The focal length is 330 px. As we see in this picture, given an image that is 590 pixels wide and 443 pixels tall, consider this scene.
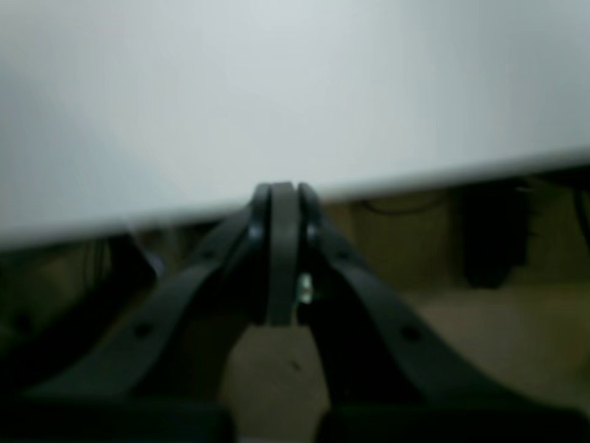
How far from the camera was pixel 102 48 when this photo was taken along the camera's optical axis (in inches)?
5.95

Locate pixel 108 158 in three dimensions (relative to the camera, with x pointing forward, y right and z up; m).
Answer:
(0.174, -0.100, 0.034)

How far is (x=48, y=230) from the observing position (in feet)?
0.688

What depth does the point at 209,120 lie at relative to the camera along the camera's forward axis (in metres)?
0.158

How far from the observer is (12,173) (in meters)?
0.196

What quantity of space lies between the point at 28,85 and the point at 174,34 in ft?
0.296

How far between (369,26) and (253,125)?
0.064m

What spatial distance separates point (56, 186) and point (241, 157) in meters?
0.119

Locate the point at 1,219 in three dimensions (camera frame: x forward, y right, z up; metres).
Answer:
(0.215, -0.200, 0.002)

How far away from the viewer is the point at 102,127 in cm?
16.7

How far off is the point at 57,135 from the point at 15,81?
0.110ft

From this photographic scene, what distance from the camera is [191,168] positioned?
6.68 inches

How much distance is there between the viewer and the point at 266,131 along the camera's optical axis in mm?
156

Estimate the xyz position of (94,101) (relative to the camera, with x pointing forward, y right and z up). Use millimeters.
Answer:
(162, -101, 60)

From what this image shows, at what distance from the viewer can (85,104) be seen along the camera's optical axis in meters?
0.164

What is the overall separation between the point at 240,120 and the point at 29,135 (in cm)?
12.8

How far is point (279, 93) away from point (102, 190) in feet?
0.375

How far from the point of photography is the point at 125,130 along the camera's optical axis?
0.542 ft
